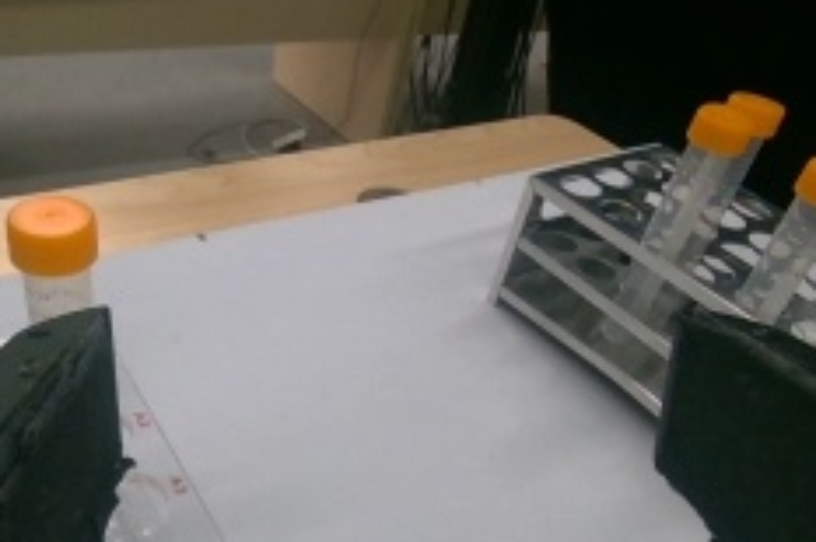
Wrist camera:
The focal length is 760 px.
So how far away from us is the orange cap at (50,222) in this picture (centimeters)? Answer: Somewhere near 18.0 centimeters.
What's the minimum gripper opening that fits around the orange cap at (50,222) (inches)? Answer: It's about 0.8 inches across.
